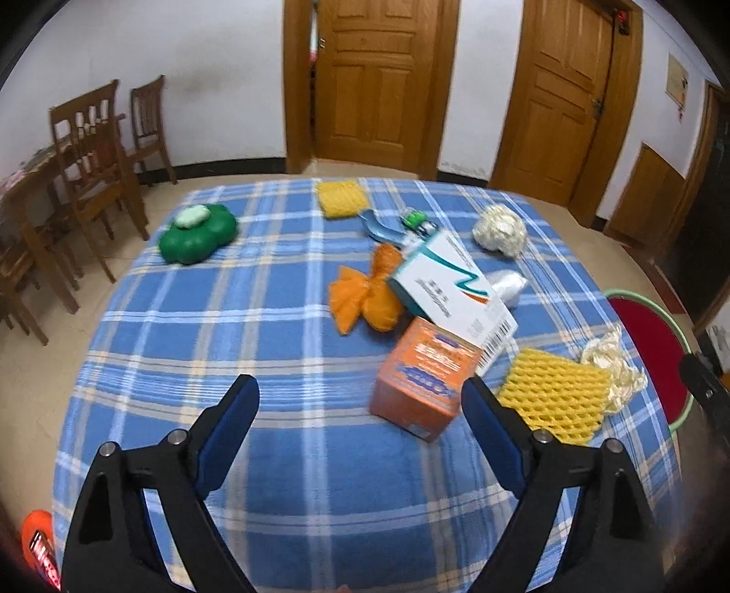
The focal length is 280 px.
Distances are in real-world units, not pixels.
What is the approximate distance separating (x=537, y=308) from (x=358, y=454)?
0.666 ft

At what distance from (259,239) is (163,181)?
7.584 ft

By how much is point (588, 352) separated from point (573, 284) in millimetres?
119

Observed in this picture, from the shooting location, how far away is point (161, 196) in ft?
5.170

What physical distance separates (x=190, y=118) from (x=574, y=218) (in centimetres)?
298.8

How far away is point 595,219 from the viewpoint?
1.549 metres

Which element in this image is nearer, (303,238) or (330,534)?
(330,534)

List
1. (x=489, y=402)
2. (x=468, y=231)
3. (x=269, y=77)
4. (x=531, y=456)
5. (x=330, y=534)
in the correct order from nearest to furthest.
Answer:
(x=531, y=456), (x=489, y=402), (x=330, y=534), (x=468, y=231), (x=269, y=77)

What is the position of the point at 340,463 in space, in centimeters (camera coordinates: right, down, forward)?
(-1.2, 9.1, 13.9)

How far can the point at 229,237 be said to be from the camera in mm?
264

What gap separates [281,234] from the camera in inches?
11.13

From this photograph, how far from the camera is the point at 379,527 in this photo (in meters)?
0.114

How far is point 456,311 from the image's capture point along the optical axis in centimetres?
16.2

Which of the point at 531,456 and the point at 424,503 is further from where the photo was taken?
the point at 424,503

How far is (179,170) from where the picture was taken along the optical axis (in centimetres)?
169.9

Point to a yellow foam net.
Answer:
[555, 395]

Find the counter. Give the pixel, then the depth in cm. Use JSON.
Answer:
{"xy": [283, 347], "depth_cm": 19.1}

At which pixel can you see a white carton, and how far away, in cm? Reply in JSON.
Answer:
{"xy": [450, 285], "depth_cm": 16.2}

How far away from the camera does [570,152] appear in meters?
1.447

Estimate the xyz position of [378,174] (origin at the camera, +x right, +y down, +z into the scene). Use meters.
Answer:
(0.108, -0.850, 1.739)

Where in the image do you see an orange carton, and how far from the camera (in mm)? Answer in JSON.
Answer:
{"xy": [422, 381], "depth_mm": 130}
